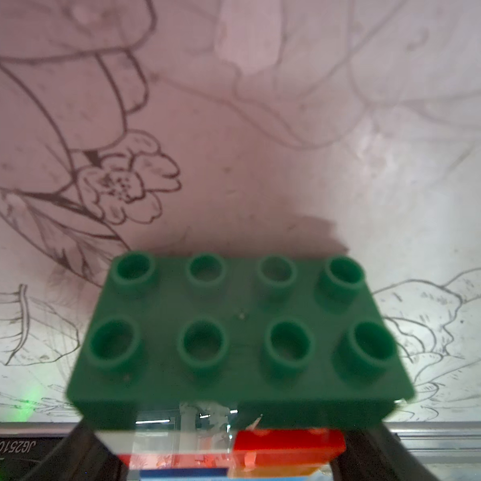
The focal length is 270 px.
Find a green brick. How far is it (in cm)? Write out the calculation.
Pixel: (302, 373)
Opposite edges: (84, 341), (393, 339)
Span in the image = sqrt((393 - 84)^2 + (341 - 339)^2) = 309 px
Real span: about 6.3 cm
Depth = focal length * real span / span in the image = 270 * 6.3 / 309 = 5.5 cm
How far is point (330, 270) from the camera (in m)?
0.068
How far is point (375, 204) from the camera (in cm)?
6.5
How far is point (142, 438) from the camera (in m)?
0.061
